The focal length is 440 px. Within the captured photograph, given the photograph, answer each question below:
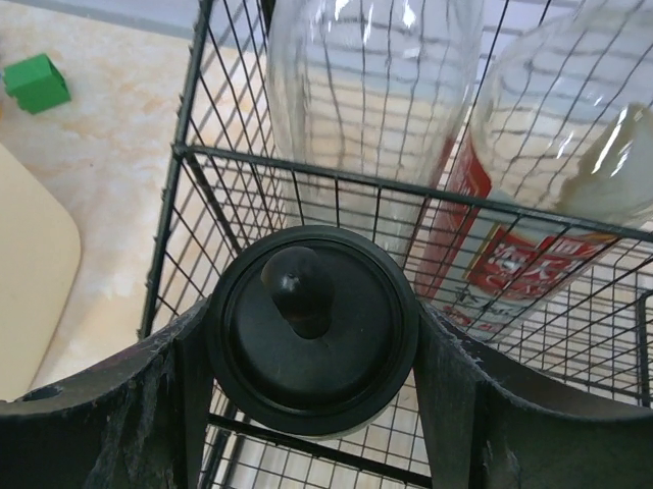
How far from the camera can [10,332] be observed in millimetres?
268

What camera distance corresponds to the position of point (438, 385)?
10.9cm

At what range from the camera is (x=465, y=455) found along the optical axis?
88 mm

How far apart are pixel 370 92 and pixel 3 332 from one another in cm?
27.0

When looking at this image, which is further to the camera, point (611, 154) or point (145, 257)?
point (145, 257)

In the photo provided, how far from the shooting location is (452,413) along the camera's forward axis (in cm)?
9.7

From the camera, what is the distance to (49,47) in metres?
0.451

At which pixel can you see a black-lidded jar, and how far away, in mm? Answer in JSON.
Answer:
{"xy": [308, 307], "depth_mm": 101}

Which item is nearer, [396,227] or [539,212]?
[539,212]

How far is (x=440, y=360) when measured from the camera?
0.108 metres

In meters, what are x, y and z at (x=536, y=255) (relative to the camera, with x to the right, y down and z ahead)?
(0.068, 0.003, 0.143)

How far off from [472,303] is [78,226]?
0.312 metres

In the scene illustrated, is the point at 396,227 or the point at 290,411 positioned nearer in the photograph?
the point at 290,411

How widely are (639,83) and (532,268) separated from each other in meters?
0.068

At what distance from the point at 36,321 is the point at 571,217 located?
31.5cm

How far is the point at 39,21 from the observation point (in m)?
0.470

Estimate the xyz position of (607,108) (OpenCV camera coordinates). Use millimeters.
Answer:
(68, -33, 106)

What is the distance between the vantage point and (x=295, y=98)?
118 millimetres
